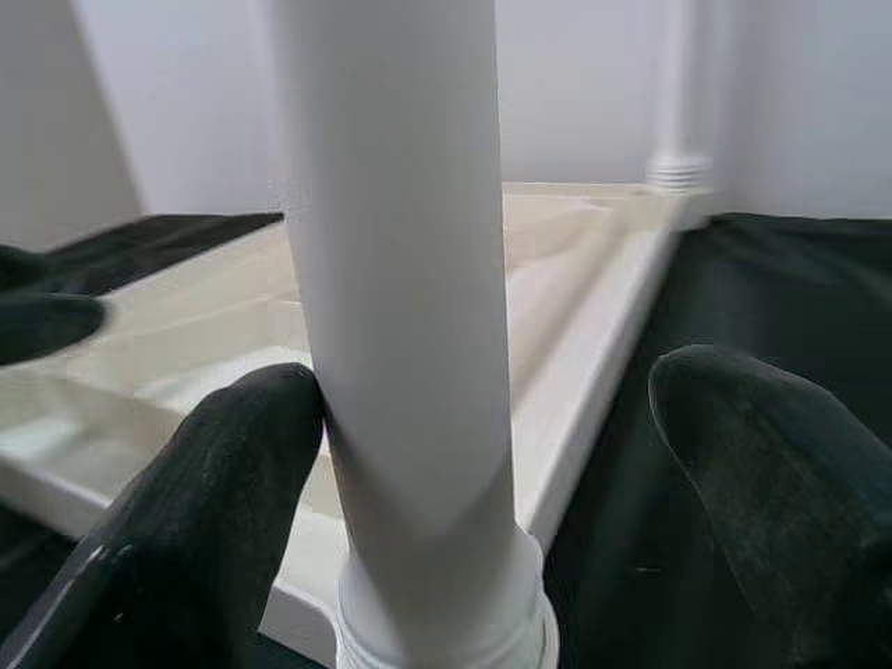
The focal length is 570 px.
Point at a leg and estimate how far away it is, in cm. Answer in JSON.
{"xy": [406, 279], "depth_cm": 7.7}
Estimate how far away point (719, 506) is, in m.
0.081
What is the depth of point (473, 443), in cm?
8.7
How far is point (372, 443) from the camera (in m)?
0.086
